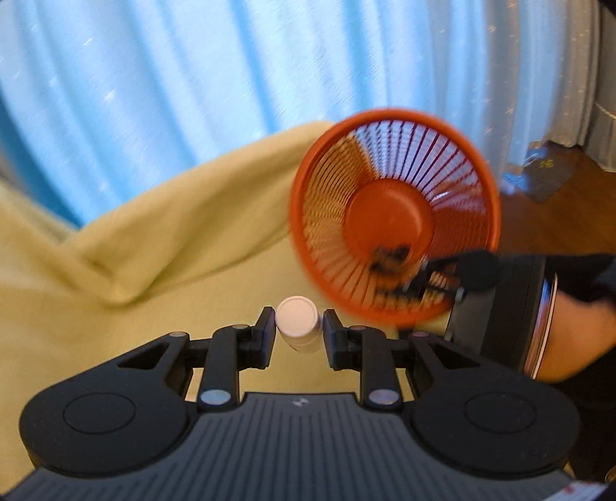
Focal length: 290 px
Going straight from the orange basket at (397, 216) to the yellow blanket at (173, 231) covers 336 mm.
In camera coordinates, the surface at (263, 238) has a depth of 491 mm.
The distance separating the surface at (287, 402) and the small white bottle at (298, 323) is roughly 73 mm.
